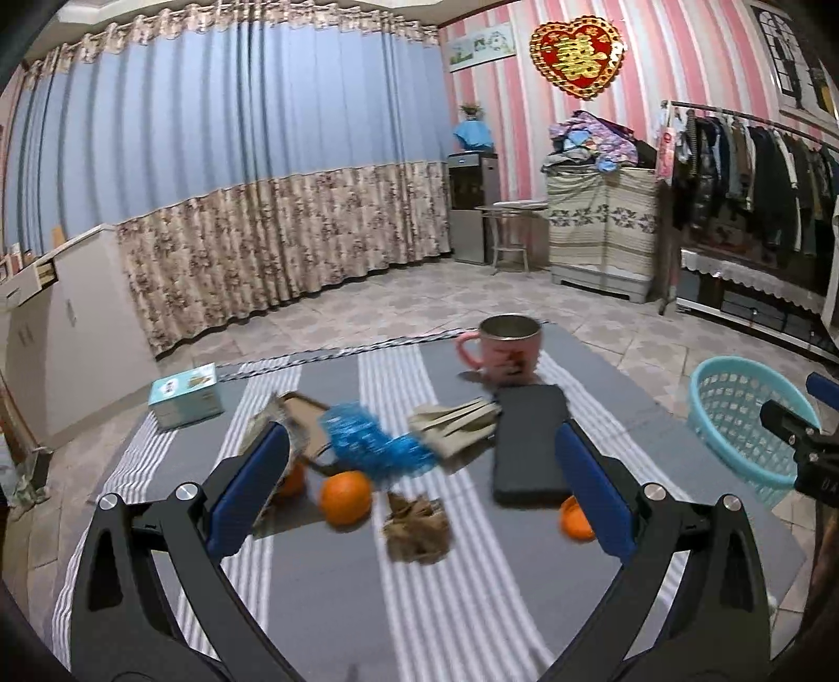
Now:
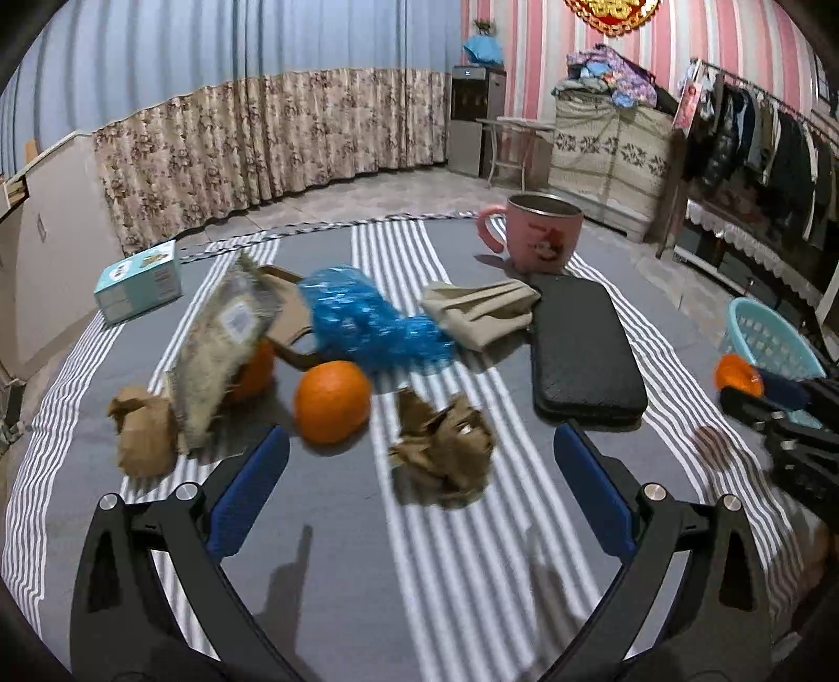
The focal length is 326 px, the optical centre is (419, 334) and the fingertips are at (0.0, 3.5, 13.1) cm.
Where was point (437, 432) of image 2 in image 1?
[407, 516]
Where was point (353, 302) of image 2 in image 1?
[357, 431]
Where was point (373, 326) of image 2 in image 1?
[372, 448]
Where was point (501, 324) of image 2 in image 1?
[468, 436]
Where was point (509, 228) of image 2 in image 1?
[481, 352]
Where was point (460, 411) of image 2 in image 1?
[422, 503]
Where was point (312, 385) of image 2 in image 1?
[332, 489]
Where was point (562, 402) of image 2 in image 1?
[508, 490]
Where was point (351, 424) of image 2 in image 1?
[359, 512]
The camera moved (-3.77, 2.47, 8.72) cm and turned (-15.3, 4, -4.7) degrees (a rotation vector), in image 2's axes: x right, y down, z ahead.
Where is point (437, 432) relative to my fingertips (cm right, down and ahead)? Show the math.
In image 1: (407, 516)
Lens distortion: significant, but it mostly cancels in the depth
With the camera's turn undone = (407, 516) rotated by (15.3, -4, 4.7) degrees = (376, 413)
Disparity in x = 376 − 437 = -61 px
Pixels from centre = 376 − 419 = -43 px
Depth = (focal length × move right − pixels from centre × move ahead) ÷ disparity = (326 × (-3.77) − (-43) × 8.72) ÷ (-61) = (-1229.02 − (-374.96)) ÷ (-61) = -854.06 ÷ (-61) = 14.0 cm
Right of the camera ≈ 0.8 cm
Down from the camera ≈ 4.4 cm
From the fingertips = (right, down, depth) − fingertips = (0.8, 4.4, 14.0) − (0.0, 3.5, 13.1) = (0.8, 0.9, 0.9) cm
Between the fingers? maybe
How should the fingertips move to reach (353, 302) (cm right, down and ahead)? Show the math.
In image 1: (357, 431)
Lens distortion: too large to triangulate
Depth by eye ≈ 19.3 cm
Right of the camera = (x − centre x) × depth ÷ focal length = (353 − 419) × 19.3 ÷ 326 = -3.9 cm
Down from the camera = (y − centre y) × depth ÷ focal length = (302 − 334) × 19.3 ÷ 326 = -1.9 cm
From the fingertips = (right, down, depth) − fingertips = (-3.9, -1.9, 19.3) − (0.0, 3.5, 13.1) = (-3.9, -5.4, 6.2) cm
Between the fingers? no
